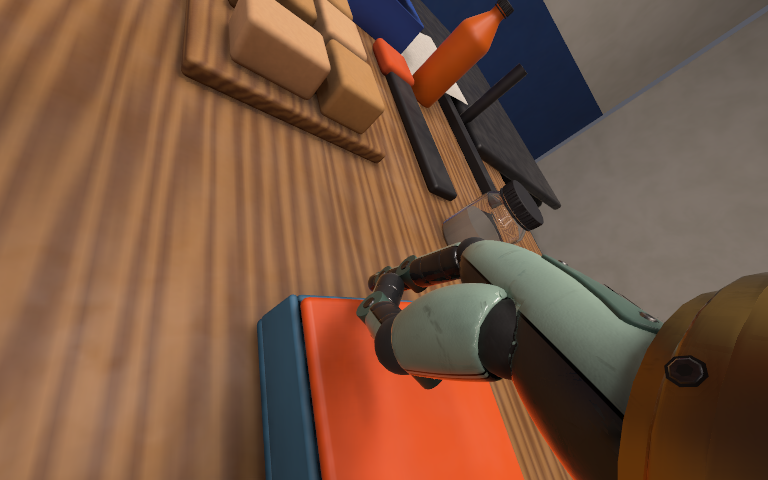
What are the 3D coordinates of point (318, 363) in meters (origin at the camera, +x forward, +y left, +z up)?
(0.152, 0.031, -0.059)

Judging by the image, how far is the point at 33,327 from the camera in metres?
0.13

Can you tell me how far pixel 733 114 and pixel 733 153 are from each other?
1.285 ft

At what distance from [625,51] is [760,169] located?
63.15 inches

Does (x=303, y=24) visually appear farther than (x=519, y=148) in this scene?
No

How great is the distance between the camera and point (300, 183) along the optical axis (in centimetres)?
28.9

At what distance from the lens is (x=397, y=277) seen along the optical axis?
0.15m

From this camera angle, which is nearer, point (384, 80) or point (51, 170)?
point (51, 170)

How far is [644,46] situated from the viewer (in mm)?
3020

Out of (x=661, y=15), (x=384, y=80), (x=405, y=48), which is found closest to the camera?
(x=384, y=80)

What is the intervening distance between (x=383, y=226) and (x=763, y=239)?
162.52 inches

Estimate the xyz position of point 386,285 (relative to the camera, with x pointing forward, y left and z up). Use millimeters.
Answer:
(140, -1, -20)

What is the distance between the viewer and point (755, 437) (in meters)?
0.03

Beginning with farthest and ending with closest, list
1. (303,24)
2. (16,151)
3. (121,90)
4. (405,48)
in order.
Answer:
(405,48)
(303,24)
(121,90)
(16,151)

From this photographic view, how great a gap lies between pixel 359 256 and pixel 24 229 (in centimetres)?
20.7

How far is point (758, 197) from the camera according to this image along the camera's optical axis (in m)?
2.85

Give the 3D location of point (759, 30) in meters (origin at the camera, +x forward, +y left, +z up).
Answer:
(3.023, -3.568, 1.991)

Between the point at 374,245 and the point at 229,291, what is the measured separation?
15.2 centimetres

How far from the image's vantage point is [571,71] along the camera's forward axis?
3.07m

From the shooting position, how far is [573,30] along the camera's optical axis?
2.69 m

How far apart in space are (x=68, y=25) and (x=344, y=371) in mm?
284

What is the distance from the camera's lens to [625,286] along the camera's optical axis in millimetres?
3417
